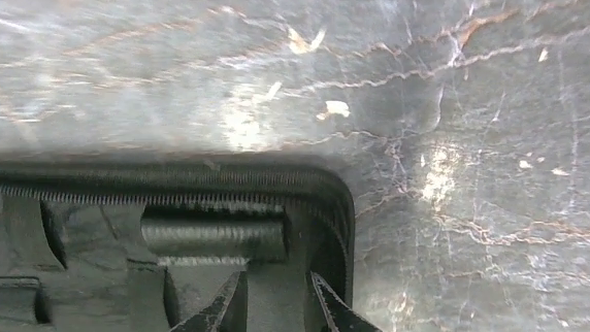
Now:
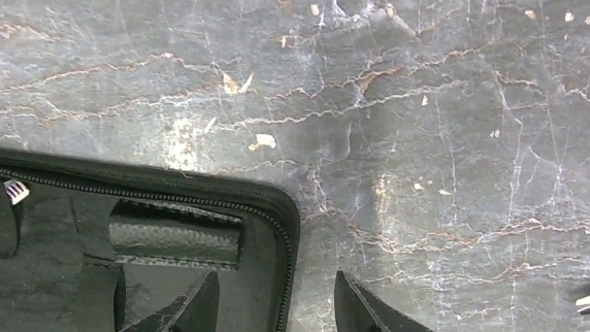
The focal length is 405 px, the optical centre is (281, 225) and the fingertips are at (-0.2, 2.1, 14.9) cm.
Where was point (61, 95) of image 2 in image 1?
[113, 60]
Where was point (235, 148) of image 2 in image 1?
[302, 118]
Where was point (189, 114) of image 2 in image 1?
[250, 79]
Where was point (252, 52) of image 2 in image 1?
[324, 0]
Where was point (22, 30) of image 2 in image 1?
out of view
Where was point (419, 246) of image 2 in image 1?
[520, 238]
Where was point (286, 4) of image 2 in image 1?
out of view
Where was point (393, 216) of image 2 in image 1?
[489, 199]
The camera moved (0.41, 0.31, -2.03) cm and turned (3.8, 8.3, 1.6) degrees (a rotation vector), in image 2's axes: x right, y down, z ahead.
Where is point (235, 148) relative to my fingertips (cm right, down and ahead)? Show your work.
Match in image 1: (302, 118)
Lens distortion: small
With the camera's turn undone = (302, 118) rotated by (-3.8, -8.3, -1.6) degrees = (241, 146)
Shift in x = 241 - 235 = 6 px, too small to triangulate
Estimated depth ≈ 16.4 cm
Right of the camera = (x - centre x) * depth / focal length = (235 - 281) * 16.4 / 405 = -1.9 cm
Down from the camera = (y - centre y) * depth / focal length = (148 - 225) * 16.4 / 405 = -3.1 cm
Offset = (right, down, depth) - fingertips = (-1.9, -3.1, 16.4) - (-0.2, 2.1, 14.9) = (-1.7, -5.2, 1.5) cm
Between the fingers? no
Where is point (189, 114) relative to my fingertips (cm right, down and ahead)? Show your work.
Match in image 1: (250, 79)
Lens distortion: small
With the camera's turn undone = (250, 79) rotated by (-3.8, -8.3, -1.6) degrees = (187, 108)
Shift in y = 108 - 114 = -6 px, too small to triangulate
Estimated depth ≈ 16.2 cm
Right of the camera = (x - centre x) * depth / focal length = (189 - 281) * 16.2 / 405 = -3.7 cm
Down from the camera = (y - centre y) * depth / focal length = (114 - 225) * 16.2 / 405 = -4.4 cm
Offset = (right, down, depth) - fingertips = (-3.7, -4.4, 16.2) - (-0.2, 2.1, 14.9) = (-3.5, -6.5, 1.3) cm
Between the fingers? no
